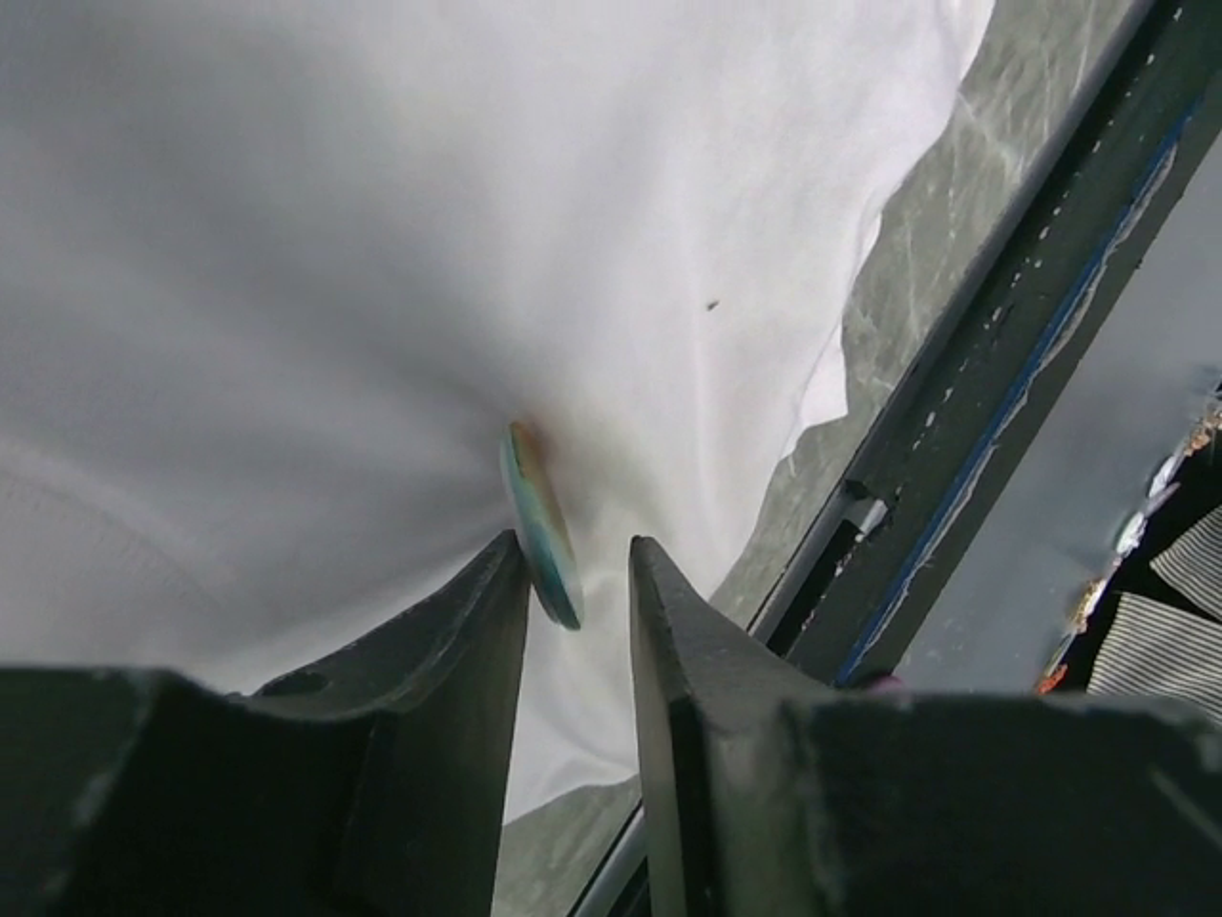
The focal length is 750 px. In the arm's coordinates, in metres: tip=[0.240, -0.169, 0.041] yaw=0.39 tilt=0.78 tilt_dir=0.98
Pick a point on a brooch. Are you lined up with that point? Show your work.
Brooch: pixel (539, 518)
Where the gripper would land if lowered straight down: (552, 532)
Offset right in the image ~ -0.005 m
Offset up in the image ~ 0.006 m
Image right, in the arm's axes = (cos(yaw), sin(yaw)) = (cos(0.39), sin(0.39)) = (0.925, 0.380)
Image up, in the arm's axes = (-sin(yaw), cos(yaw)) = (-0.380, 0.925)
Move = offset right * image right + offset up * image up = -0.005 * (0.925, 0.380) + 0.006 * (-0.380, 0.925) = (-0.007, 0.004) m
Target = tip + move = (0.240, -0.169) + (-0.007, 0.004) = (0.233, -0.165) m
Distance to move = sqrt((-0.007)**2 + 0.004**2) = 0.008 m
Lined up (within 0.02 m)? 0.008 < 0.02, so yes
